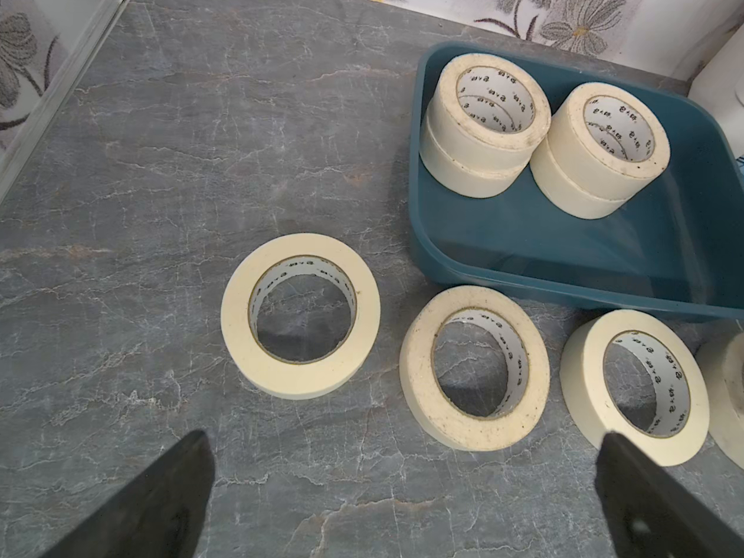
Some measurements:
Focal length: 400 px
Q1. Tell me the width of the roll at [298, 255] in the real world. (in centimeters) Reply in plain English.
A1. Just about 11.5 centimeters.

